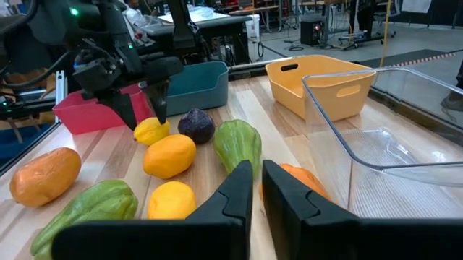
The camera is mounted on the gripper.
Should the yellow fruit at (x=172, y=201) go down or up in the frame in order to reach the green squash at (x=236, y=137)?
Up
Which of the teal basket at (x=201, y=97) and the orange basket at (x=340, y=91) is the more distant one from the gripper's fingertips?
The teal basket
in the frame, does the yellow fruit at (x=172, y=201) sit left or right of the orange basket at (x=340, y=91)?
Left
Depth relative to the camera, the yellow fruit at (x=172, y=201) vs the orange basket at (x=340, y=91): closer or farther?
Closer
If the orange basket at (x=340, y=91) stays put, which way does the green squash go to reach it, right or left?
Right
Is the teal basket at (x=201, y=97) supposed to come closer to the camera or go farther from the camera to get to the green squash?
Closer
